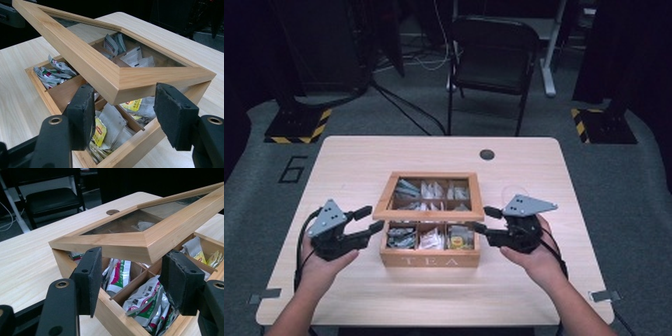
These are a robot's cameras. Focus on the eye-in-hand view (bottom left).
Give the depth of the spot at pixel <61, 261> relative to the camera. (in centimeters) 25.7 centimeters
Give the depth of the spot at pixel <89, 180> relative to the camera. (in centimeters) 249.8 centimeters
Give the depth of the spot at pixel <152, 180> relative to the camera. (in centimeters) 127.4 centimeters
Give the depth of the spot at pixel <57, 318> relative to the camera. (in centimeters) 5.1 centimeters
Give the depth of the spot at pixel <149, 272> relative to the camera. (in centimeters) 21.4 centimeters
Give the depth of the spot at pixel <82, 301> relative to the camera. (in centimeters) 7.6 centimeters
